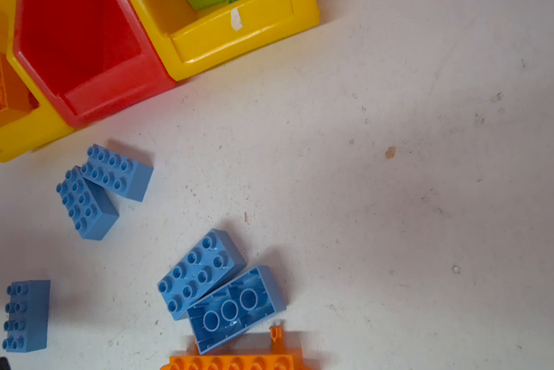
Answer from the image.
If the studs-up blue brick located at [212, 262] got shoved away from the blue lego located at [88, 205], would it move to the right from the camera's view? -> yes
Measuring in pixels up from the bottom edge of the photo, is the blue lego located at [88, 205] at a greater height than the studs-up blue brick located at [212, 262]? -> yes
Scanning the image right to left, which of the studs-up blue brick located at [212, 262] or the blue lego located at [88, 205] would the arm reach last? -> the blue lego
